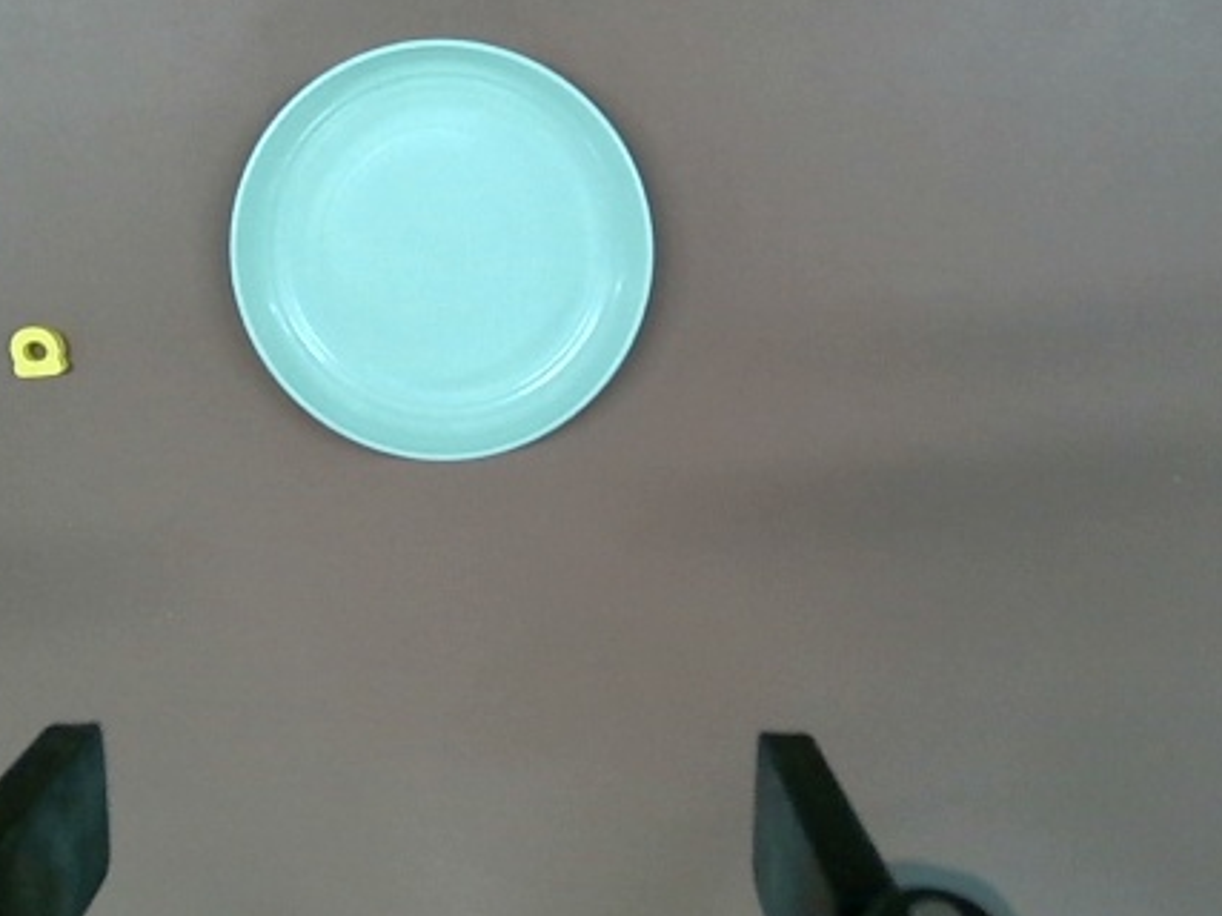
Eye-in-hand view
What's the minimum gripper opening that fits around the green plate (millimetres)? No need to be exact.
199 mm

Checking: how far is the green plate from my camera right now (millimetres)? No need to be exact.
541 mm

